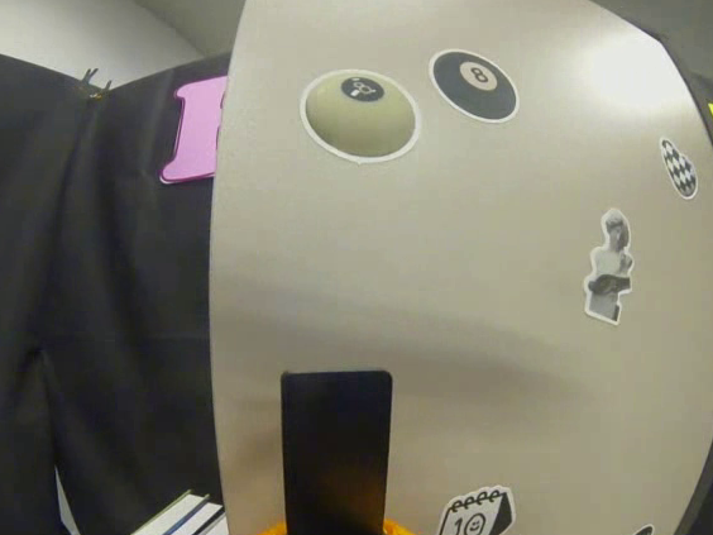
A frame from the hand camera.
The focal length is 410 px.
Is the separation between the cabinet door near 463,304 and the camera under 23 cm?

Yep

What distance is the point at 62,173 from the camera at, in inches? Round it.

37

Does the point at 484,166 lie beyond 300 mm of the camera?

Nope

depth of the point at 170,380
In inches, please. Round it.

30

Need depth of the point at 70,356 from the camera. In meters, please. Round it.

0.84

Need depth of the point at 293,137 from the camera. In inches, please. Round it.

6

